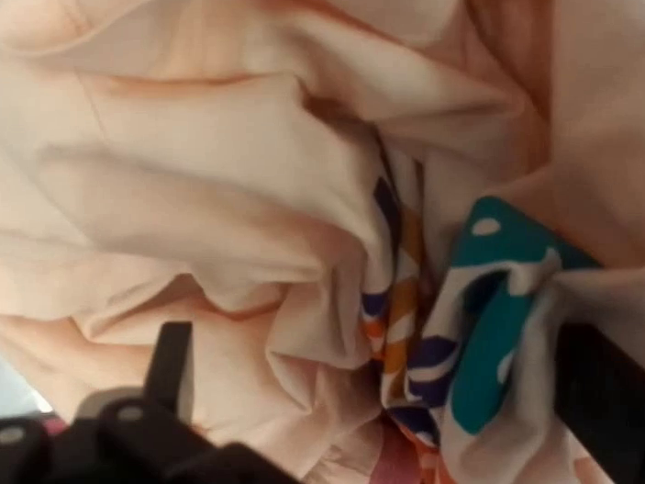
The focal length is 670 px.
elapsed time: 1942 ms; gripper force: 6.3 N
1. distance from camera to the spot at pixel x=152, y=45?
About 13.8 centimetres from the camera.
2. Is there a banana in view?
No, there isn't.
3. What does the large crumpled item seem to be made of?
It seems to be made of soft woven fabric.
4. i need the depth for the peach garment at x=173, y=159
Maybe 14.3 centimetres.
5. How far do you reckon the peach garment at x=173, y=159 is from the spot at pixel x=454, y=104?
roughly 6.2 centimetres
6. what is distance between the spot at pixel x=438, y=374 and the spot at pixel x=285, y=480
Approximately 7.0 centimetres.
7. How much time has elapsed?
1942 ms
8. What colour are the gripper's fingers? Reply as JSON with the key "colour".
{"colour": "black"}
